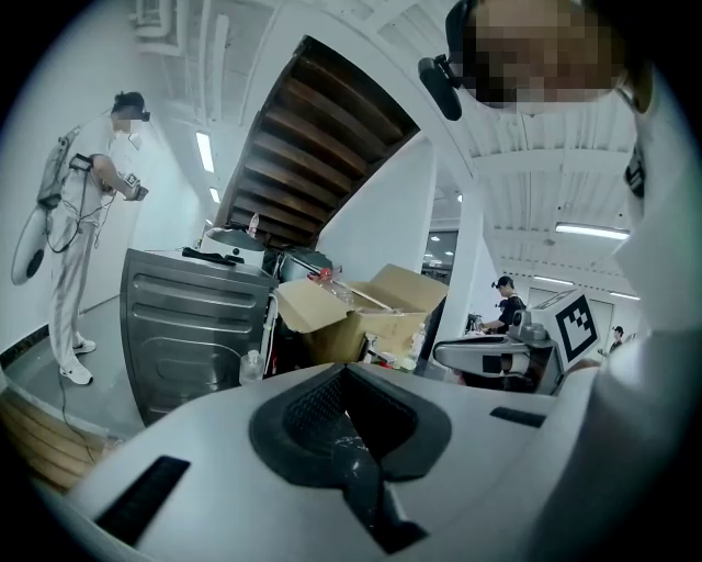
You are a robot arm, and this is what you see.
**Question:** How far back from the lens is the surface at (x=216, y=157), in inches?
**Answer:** Roughly 85.9 inches

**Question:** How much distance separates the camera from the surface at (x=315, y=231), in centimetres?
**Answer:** Roughly 247.5 centimetres

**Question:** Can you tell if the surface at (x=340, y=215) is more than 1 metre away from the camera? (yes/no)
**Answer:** Yes

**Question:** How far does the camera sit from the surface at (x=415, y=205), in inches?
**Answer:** Roughly 53.5 inches

